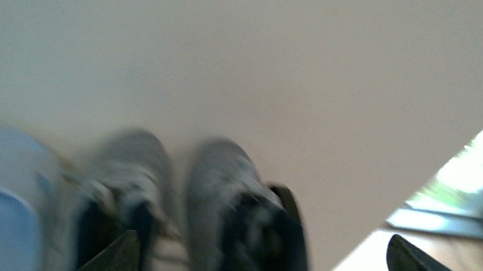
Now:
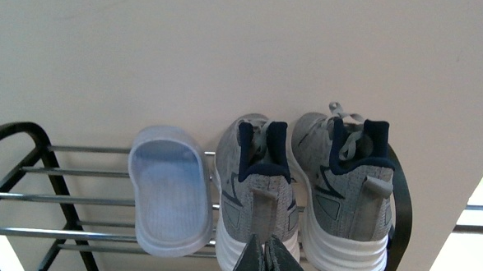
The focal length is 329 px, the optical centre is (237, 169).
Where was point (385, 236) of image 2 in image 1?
out of view
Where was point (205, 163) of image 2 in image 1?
[52, 209]
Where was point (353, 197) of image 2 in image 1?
out of view
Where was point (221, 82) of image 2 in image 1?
[96, 78]
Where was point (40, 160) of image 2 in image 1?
out of view
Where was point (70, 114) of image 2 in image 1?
out of view
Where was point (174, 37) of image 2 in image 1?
out of view
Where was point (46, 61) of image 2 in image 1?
out of view
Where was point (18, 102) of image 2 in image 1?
out of view
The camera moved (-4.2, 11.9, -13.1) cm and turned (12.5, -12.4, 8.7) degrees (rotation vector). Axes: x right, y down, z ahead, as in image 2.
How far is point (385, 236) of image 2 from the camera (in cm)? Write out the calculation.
Match in image 1: out of view, so can't triangulate
Depth by eye ≈ 27.6 cm
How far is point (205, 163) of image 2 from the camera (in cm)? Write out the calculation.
Match in image 1: (52, 209)
Lens distortion: small
Without the rotation = (52, 209) rotated by (-12.5, 12.4, -8.7) degrees = (142, 300)
Parallax in y = 300 - 163 = 137 px
Pixels from centre = 300 - 169 = 131 px
Depth = (focal length · move down - pixels from centre · move ahead) / parallax = (329 · 11.9 - 131 · (-13.1)) / 137 = (3915.1 - (-1716.1)) / 137 = 5631.2 / 137 = 41.1 cm
